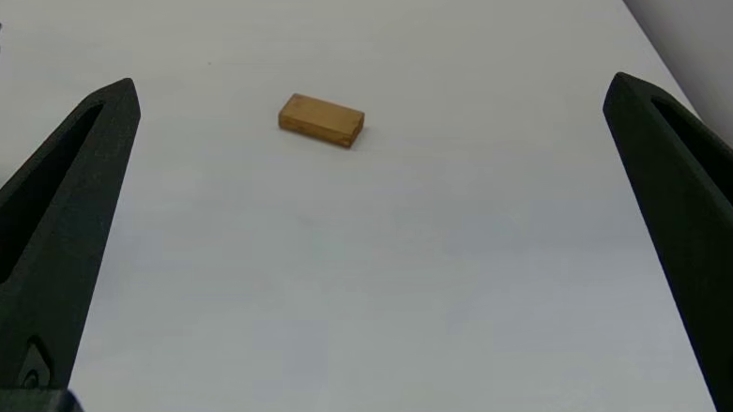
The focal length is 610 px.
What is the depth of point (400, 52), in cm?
54.3
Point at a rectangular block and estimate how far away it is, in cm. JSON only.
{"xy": [314, 118], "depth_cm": 44.5}
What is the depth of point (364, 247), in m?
0.374
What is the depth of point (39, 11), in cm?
60.8
